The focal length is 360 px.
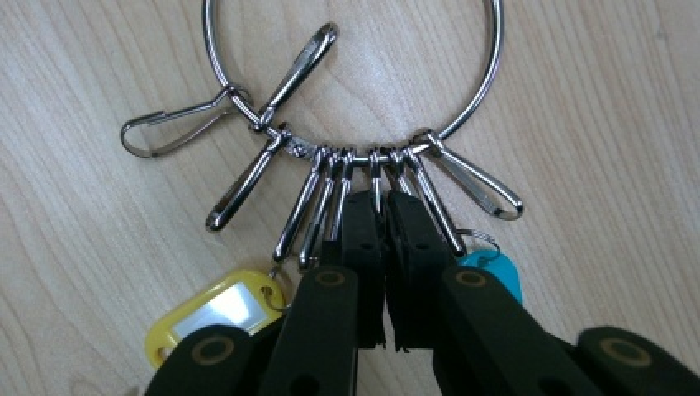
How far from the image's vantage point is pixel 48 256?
0.11 m

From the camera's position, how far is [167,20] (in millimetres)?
106

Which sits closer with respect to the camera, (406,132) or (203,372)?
(203,372)

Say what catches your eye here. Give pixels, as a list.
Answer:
- key ring (350,152)

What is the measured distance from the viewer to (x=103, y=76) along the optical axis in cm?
10.6

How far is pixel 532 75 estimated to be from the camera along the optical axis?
109mm

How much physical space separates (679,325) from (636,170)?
2.10 inches

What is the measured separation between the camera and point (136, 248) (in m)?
0.11

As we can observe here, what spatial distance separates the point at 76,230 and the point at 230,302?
0.05m

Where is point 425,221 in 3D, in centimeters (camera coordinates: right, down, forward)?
(1.7, 0.6, 8.3)

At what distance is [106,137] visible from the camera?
0.352ft

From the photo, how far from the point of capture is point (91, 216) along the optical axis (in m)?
0.11

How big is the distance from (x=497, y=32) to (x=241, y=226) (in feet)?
0.32

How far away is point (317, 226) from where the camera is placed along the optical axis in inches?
4.21

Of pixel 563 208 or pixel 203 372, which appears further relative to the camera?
pixel 563 208

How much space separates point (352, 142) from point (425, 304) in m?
0.05

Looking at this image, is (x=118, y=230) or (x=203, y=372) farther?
(x=118, y=230)

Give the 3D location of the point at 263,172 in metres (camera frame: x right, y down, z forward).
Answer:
(-0.026, -0.008, 0.108)
